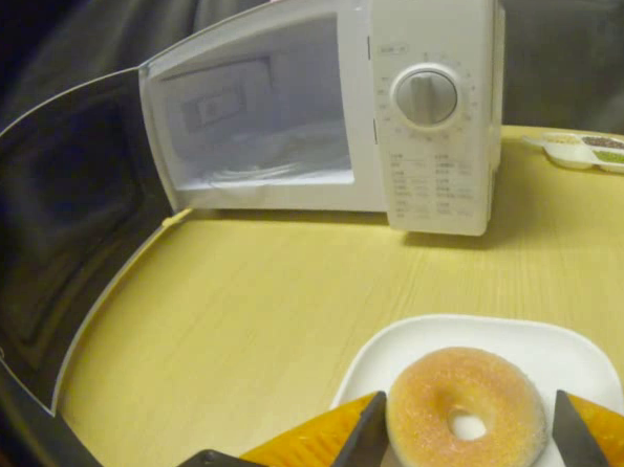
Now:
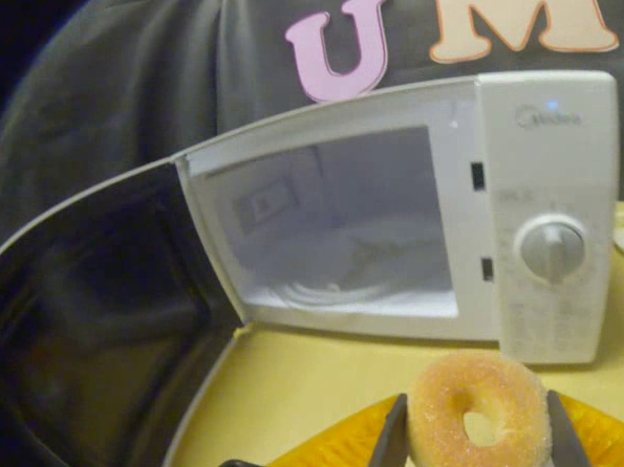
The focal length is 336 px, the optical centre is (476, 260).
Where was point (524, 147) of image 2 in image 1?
[404, 11]
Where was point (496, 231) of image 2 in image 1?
[374, 82]
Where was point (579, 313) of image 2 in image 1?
[459, 168]
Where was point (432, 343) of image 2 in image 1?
[333, 222]
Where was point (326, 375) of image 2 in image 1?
[232, 250]
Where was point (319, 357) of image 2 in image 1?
[232, 237]
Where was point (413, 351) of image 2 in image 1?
[314, 228]
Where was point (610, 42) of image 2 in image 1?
out of view
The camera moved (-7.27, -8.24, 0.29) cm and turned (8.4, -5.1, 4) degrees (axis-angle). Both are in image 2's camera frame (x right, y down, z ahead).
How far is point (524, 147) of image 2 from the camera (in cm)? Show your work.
Same point in image 1: (404, 11)
Lens distortion: too large to triangulate
Depth by eye ≈ 18.7 cm
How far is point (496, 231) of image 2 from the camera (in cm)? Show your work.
Same point in image 1: (374, 82)
Lens distortion: too large to triangulate
Depth by eye ≈ 22.0 cm
